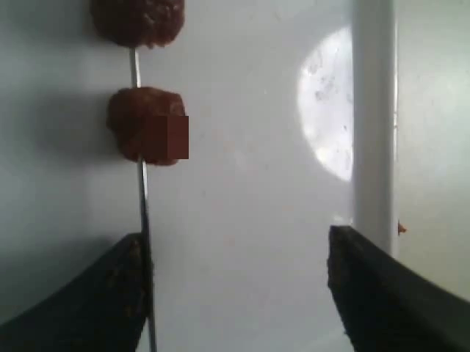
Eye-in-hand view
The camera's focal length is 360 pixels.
Before grasping the metal skewer near (134, 54), should you move the gripper right? Return a boolean.
Answer:
false
How far should I advance the hand so its fingertips are level with the metal skewer near (134, 54), in centimetres?
Answer:
2.3 centimetres
From the wrist camera's point of view, how high or low is the metal skewer near (134, 54) relative to the gripper's aim, in centimetres?
Answer:
6.2 centimetres up
